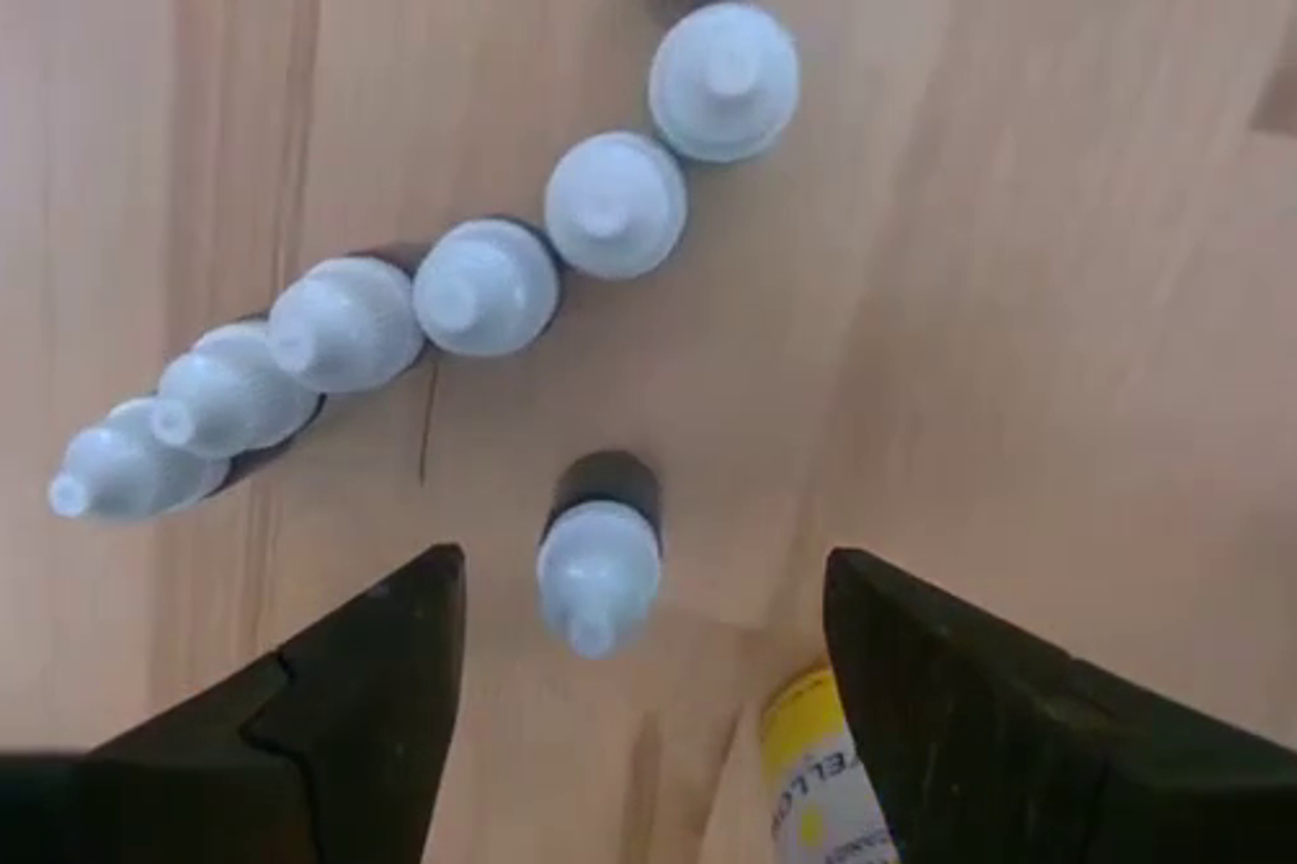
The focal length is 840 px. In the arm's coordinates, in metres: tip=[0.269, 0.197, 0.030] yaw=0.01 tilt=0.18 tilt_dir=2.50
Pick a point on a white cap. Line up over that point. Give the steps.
White cap: pixel (725, 55)
Where the gripper would land: (653, 590)
Error right in the image ≈ 0.007 m
Error up in the image ≈ 0.066 m
Image right, in the arm's axes = (cos(yaw), sin(yaw)) = (cos(0.01), sin(0.01)) = (1.000, 0.010)
Image up, in the arm's axes = (-sin(yaw), cos(yaw)) = (-0.010, 1.000)
Move = error right · image right + error up · image up = 0.007 · (1.000, 0.010) + 0.066 · (-0.010, 1.000) = (0.006, 0.066) m
Target = tip + move = (0.269, 0.197) + (0.006, 0.066) = (0.275, 0.263) m
Length of the move = √(0.006² + 0.066²) = 0.066 m
Lined up before moving (within 0.02 m)? 0.066 ≥ 0.02, so no
